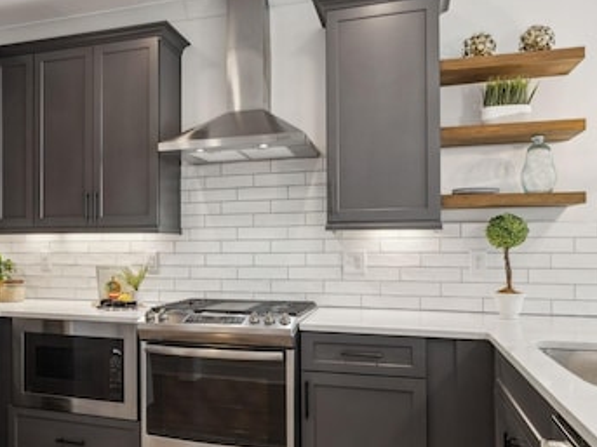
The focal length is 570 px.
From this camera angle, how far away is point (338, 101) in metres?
2.90

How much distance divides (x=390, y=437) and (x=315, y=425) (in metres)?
0.32

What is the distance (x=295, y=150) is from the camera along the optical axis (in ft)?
9.95

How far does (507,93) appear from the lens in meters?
2.92

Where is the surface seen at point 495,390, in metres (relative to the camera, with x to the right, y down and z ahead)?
(0.78, 0.67, 2.38)

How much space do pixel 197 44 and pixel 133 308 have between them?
1624mm

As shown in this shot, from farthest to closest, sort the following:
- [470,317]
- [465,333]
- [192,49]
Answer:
1. [192,49]
2. [470,317]
3. [465,333]

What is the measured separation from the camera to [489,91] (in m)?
2.95

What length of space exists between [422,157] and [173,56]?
156 centimetres

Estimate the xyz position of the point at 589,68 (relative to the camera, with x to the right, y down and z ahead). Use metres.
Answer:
(1.38, -0.74, 3.01)

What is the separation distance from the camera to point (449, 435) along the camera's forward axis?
2465mm

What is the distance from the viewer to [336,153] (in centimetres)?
289

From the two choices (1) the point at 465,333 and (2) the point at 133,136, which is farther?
(2) the point at 133,136

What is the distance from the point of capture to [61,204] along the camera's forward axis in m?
3.23

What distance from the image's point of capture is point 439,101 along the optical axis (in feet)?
9.26

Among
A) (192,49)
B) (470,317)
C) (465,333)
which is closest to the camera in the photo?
(465,333)

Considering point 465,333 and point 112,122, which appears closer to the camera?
point 465,333

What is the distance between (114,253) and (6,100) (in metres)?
1.15

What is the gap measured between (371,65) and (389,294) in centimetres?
119

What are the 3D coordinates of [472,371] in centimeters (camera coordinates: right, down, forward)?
(71, 62, 245)

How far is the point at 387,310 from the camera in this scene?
311 cm

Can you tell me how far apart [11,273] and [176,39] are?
1854 millimetres

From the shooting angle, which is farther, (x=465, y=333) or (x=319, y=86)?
(x=319, y=86)
